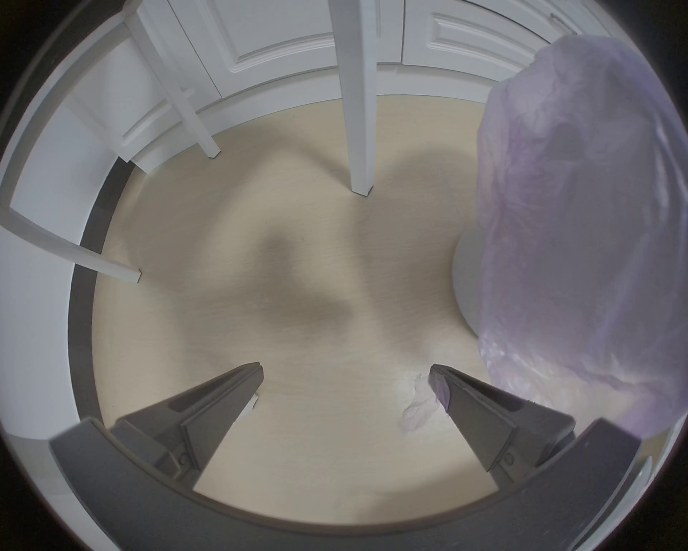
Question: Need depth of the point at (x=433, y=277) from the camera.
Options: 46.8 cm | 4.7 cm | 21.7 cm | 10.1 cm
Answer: 21.7 cm

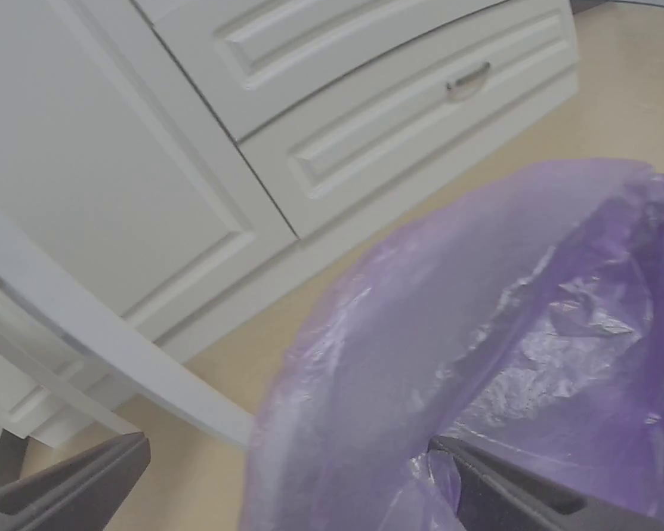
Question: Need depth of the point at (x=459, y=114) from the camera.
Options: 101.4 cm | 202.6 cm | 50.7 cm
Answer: 50.7 cm

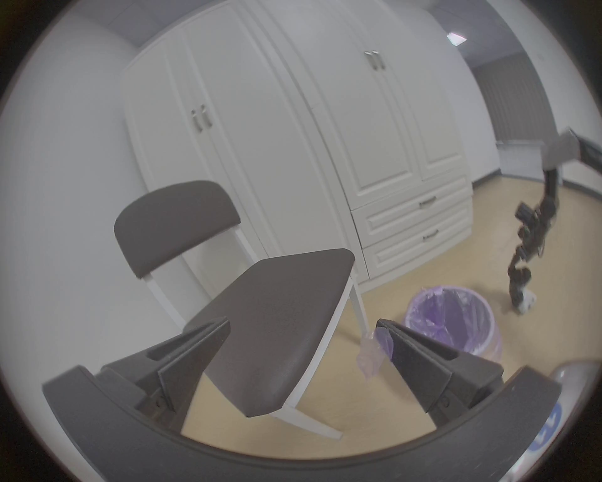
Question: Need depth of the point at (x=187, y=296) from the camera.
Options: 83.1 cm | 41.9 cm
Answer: 83.1 cm

